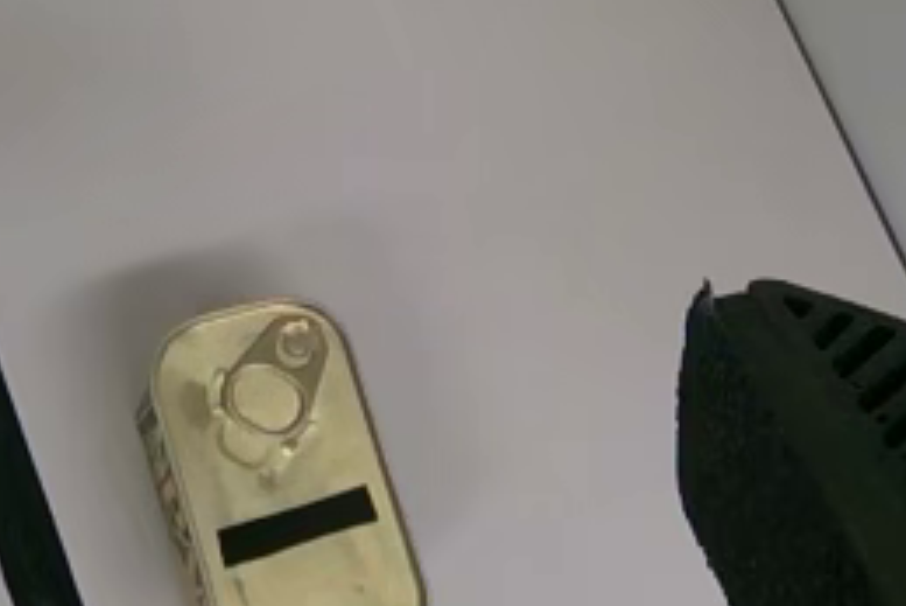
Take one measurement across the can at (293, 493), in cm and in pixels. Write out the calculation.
Physical span: about 6.0 cm
Opposite edges: (168, 532), (386, 466)
Apparent span = sqrt((386 - 168)^2 + (532 - 466)^2) = 228 px
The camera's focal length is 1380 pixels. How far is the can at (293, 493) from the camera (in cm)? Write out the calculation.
Distance from the camera = focal length * physical span / apparent span = 1380 * 6.0 / 228 = 36.3 cm
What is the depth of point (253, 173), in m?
0.434
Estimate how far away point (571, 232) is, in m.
0.453
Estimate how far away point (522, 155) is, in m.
0.457
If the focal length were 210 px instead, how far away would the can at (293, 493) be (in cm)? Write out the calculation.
Distance from the camera = focal length * physical span / apparent span = 210 * 6.0 / 228 = 5.5 cm
